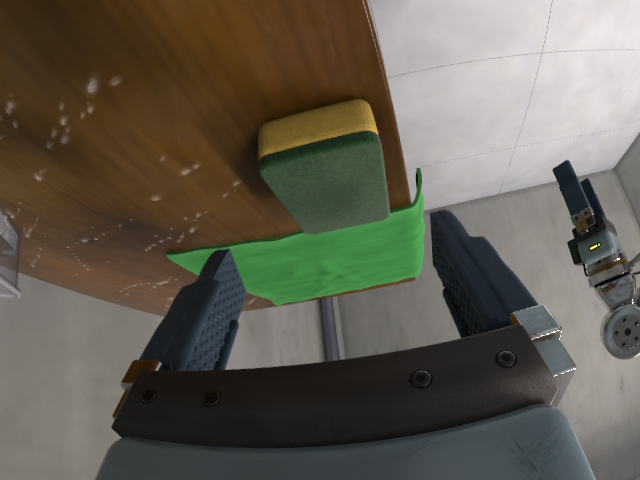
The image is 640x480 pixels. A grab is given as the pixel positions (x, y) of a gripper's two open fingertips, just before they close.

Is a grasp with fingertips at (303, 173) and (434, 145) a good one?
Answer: No

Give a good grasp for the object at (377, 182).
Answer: [[255, 161], [392, 123]]

